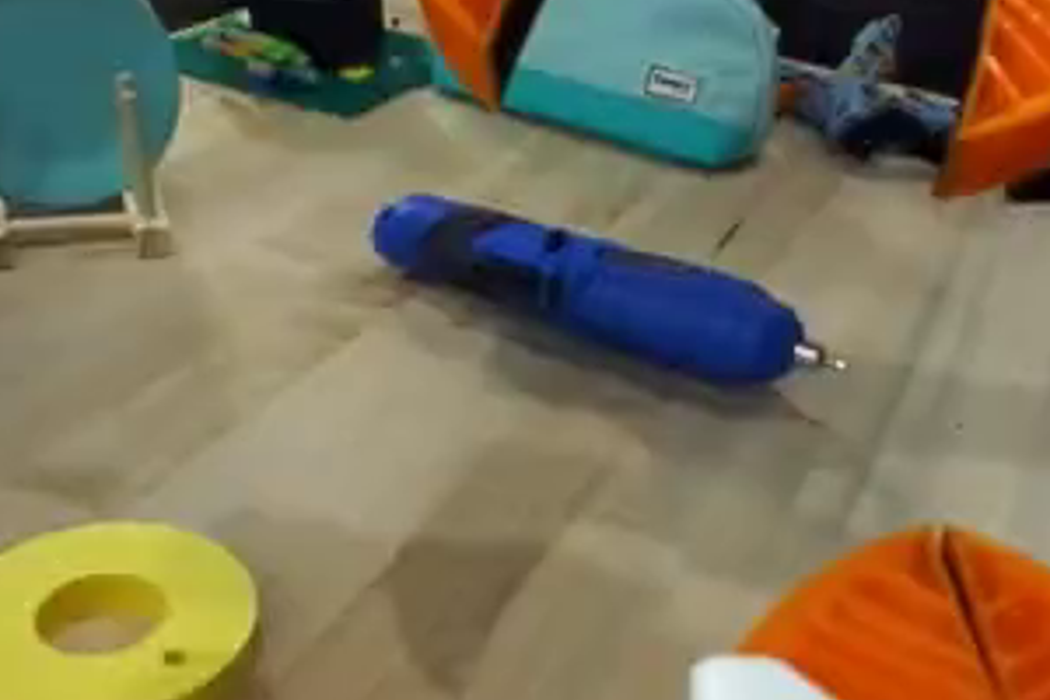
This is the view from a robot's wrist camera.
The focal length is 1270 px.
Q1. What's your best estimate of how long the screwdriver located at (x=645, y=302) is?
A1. 22.3 centimetres, roughly.

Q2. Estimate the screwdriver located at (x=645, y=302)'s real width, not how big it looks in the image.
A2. The screwdriver located at (x=645, y=302): about 4.3 centimetres.

